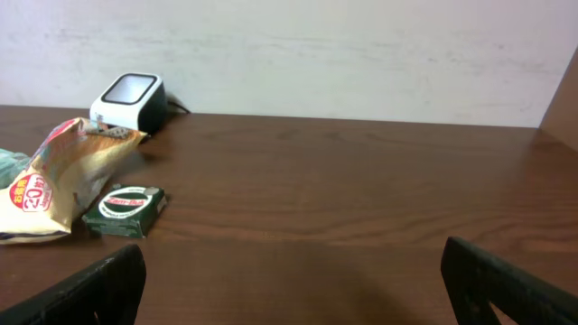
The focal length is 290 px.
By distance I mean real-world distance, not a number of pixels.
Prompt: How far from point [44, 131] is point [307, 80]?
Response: 0.487 meters

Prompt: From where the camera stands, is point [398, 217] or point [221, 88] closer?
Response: point [398, 217]

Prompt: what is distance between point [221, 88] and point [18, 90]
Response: 0.416 meters

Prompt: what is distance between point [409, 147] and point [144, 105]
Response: 0.462 meters

